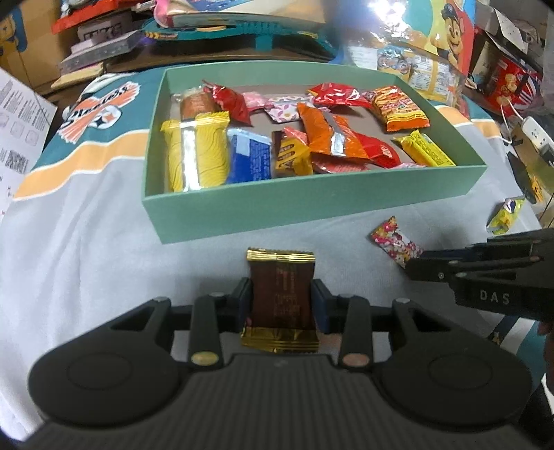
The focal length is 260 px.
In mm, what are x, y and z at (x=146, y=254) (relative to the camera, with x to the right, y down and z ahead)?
(-109, 27, 190)

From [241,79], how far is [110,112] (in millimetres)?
203

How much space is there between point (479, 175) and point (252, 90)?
341mm

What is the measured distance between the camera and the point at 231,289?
0.185 metres

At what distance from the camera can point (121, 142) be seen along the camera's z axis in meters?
0.263

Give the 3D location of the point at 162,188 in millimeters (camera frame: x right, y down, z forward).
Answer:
(-99, -29, 201)

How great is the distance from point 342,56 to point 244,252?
0.465 meters

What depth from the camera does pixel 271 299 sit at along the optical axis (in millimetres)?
154

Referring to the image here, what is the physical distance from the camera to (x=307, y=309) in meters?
0.150

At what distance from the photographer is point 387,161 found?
27.3cm

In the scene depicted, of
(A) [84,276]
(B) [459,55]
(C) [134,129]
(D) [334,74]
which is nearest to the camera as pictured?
(A) [84,276]

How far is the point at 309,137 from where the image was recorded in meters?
0.255

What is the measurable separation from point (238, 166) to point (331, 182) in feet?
0.269

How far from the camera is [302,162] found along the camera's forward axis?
0.212 metres

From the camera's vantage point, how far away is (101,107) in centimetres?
31.3

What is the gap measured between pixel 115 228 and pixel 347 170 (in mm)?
230

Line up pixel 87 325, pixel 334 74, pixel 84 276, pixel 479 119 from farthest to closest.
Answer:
pixel 479 119, pixel 334 74, pixel 84 276, pixel 87 325

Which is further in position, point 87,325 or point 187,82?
point 187,82

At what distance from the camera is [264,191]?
0.181 meters

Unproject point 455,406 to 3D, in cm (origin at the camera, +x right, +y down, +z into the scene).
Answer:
(3.8, 4.0, 3.5)

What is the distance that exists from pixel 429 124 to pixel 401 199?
7.40 inches

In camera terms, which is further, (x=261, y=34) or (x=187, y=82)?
(x=261, y=34)

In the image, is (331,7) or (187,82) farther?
(331,7)
